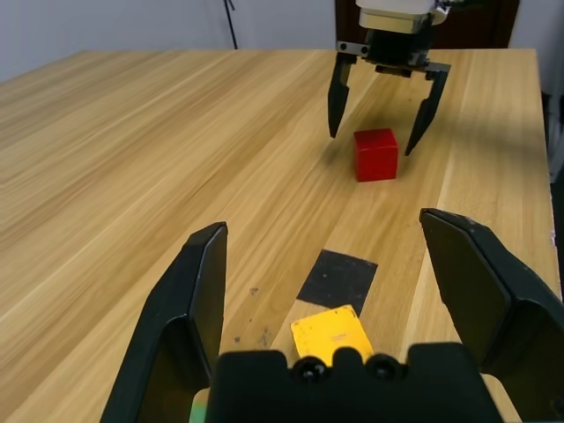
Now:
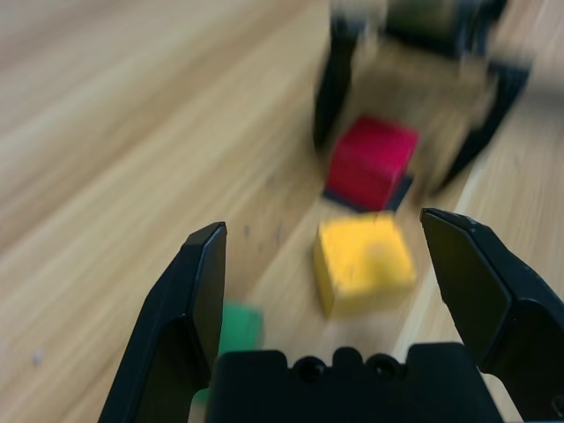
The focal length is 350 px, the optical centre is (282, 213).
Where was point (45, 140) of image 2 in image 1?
[54, 287]
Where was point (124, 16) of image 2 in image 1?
[119, 172]
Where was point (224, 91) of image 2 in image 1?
[203, 219]
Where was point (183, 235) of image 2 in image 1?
hidden
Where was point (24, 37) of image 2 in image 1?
[39, 203]
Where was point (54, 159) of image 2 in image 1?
[62, 302]
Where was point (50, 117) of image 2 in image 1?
[59, 266]
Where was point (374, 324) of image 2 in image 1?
hidden
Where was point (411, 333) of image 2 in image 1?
hidden
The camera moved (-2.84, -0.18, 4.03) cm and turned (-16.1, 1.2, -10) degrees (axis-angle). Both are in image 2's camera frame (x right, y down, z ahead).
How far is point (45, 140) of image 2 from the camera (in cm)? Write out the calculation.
Same point in image 1: (54, 287)
Lens distortion: small
With the camera's turn undone = (54, 287) rotated by (16.1, -1.2, 10) degrees = (43, 147)
Shift in y = 147 - 140 = 7 px, too small to triangulate
Estimated depth: about 26.0 cm
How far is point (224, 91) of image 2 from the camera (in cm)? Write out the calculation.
Same point in image 1: (203, 219)
Lens distortion: small
With the camera's turn undone = (203, 219) rotated by (16.1, -1.2, 10) degrees = (201, 103)
Shift in x = 201 - 224 = -23 px
Pixels from centre = 201 - 282 = -81 px
Depth = (focal length * move right - pixels from centre * move ahead) / shift = (350 * (-2.84) - (-81) * 4.03) / (-23) = (-994 - (-326.43)) / (-23) = -667.57 / (-23) = 29.0 cm
